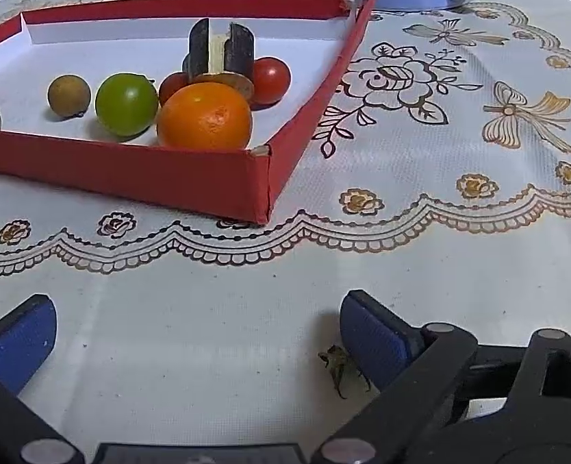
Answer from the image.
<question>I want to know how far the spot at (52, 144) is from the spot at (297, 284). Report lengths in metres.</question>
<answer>0.126 metres</answer>
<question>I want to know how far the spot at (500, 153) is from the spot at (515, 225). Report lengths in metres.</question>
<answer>0.050 metres</answer>
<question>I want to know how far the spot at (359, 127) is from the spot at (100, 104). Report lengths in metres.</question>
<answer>0.136 metres</answer>
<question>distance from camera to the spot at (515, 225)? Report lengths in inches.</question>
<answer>7.6 inches</answer>
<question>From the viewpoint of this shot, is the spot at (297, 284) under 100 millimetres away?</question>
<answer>no</answer>
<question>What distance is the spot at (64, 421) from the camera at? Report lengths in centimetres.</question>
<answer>14.2 centimetres</answer>
